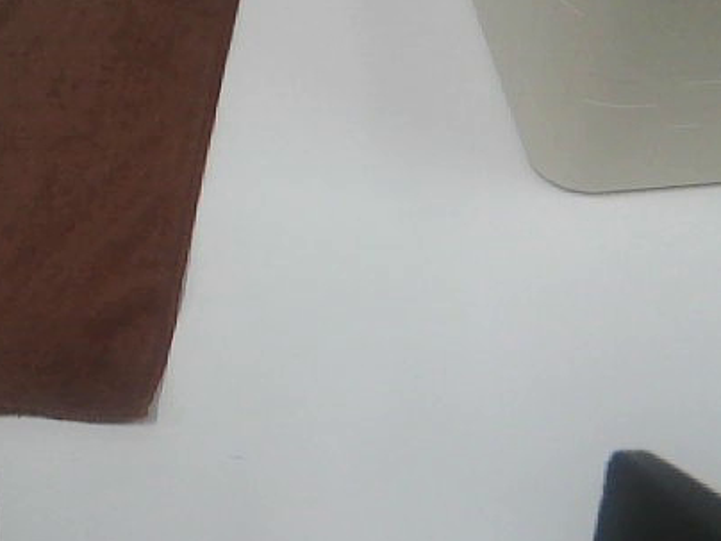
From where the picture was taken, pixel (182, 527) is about 362 millimetres away.
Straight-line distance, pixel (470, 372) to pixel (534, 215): 106 millimetres.
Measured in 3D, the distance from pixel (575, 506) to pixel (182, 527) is 162 millimetres.
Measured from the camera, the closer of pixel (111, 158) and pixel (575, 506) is pixel (575, 506).
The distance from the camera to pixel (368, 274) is 449 millimetres.
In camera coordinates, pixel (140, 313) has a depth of 425 millimetres.
